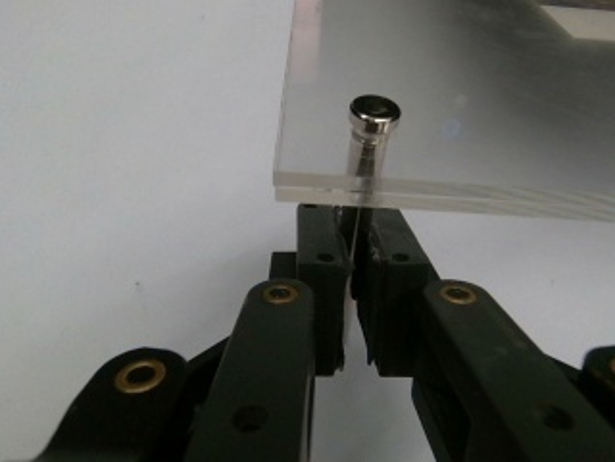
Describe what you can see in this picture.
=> My black gripper fingers are nearly closed below the edge of a clear, flat sheet, with a shiny metal piece with a round head sticking up at that edge, all above a plain pale surface.
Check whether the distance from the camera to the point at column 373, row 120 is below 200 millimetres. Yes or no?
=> yes
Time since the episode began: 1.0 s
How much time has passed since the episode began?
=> 1.0 s have passed since the episode began.
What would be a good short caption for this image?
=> Black gripper at a clear sheet's edge
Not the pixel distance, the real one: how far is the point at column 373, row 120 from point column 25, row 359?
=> 103 millimetres
